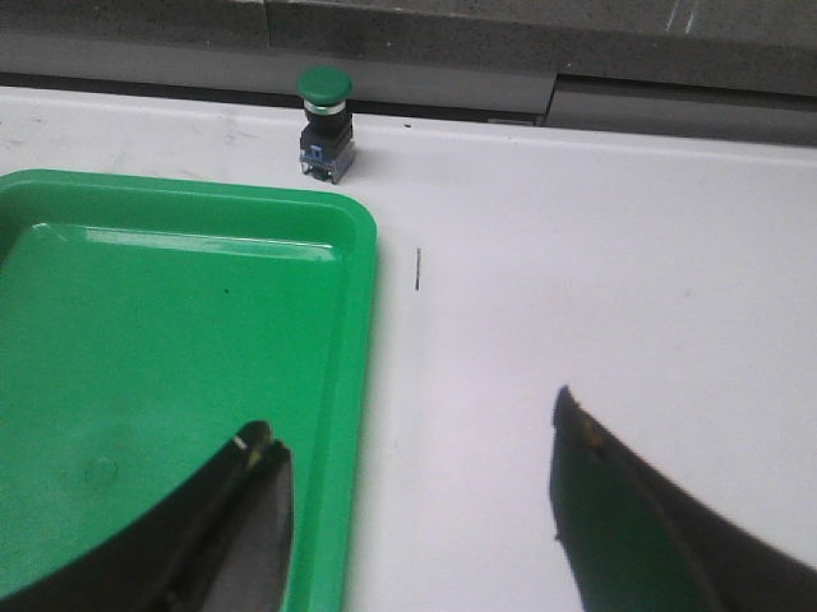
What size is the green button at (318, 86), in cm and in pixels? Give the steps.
Real size ≈ 3.6 cm
Opposite edges: (298, 86), (351, 86)
Size in the image = 351 - 298 = 53 px
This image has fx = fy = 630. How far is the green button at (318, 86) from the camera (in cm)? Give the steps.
Distance = focal length * real size / size in the image = 630 * 3.6 / 53 = 42.8 cm
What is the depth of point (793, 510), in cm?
34.2
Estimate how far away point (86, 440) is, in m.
0.338
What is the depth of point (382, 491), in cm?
33.3
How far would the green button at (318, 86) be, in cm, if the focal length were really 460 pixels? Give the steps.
Distance = focal length * real size / size in the image = 460 * 3.6 / 53 = 31.2 cm
